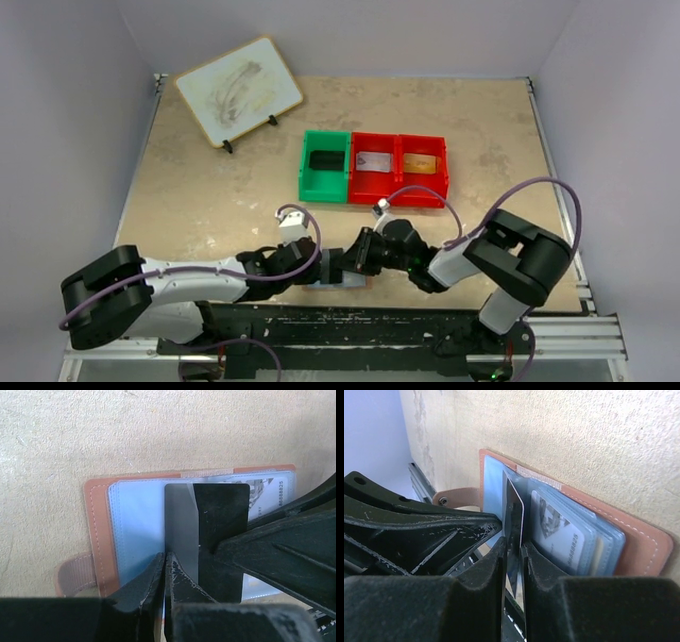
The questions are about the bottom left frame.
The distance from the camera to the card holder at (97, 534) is 13.7 centimeters.
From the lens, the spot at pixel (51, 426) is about 12.2 centimeters away.
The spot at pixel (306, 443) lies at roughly 18.8 centimeters from the camera.
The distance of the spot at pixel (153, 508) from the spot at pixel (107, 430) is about 5.1 centimeters.
